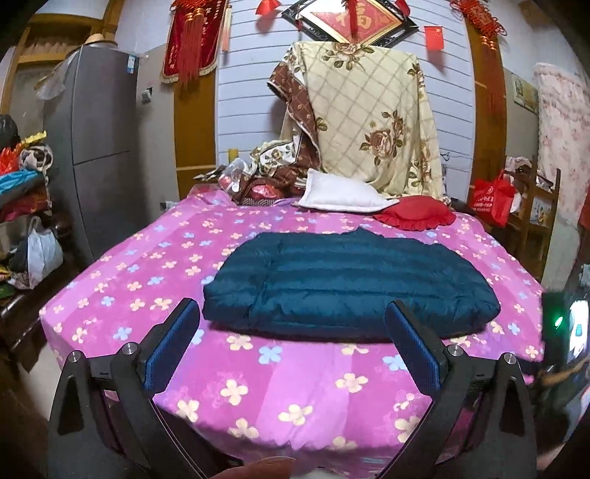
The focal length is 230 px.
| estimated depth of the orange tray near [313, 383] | Not in the image |
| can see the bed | Yes |
